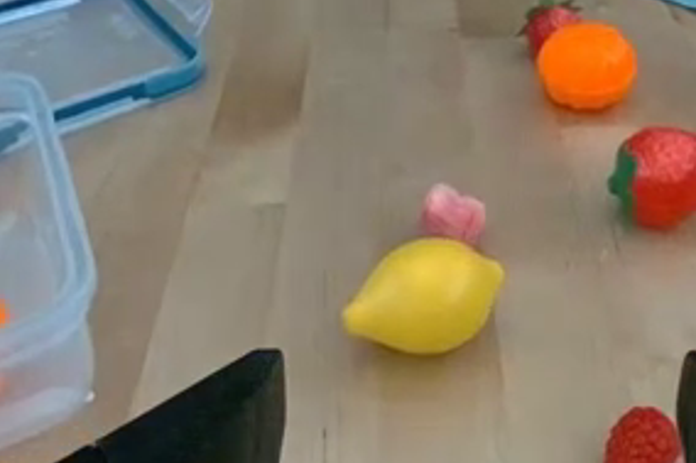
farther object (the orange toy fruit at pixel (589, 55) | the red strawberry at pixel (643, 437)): orange toy fruit
